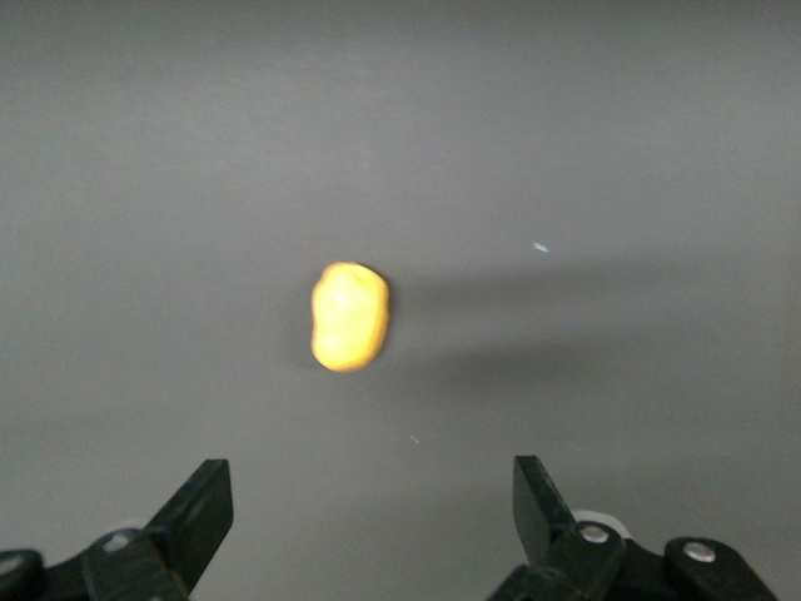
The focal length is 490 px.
**Question:** Point to the potato.
**Answer:** column 351, row 316

